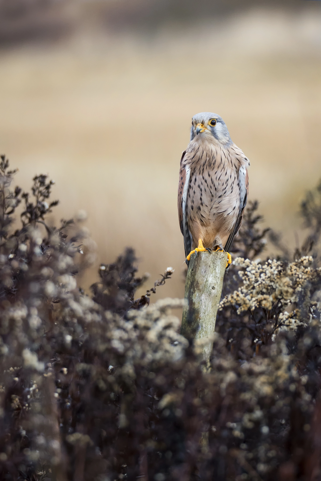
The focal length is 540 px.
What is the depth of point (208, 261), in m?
0.755
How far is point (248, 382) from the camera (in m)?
0.570
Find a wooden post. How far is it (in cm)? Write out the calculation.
Location: (203, 296)
Edges: (206, 364), (208, 252)
Apparent size = √((208 − 206)² + (364 − 252)²) = 112 px
Actual size ≈ 15.7 cm
Distance = focal length × actual size / apparent size = 540 × 15.7 / 112 = 75.7 cm
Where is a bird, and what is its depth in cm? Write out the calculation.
Location: (211, 187)
Edges: (209, 250), (213, 113)
Apparent size = √((213 − 209)² + (250 − 113)²) = 137 px
Actual size ≈ 23.6 cm
Distance = focal length × actual size / apparent size = 540 × 23.6 / 137 = 93.0 cm
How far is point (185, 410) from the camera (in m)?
0.546
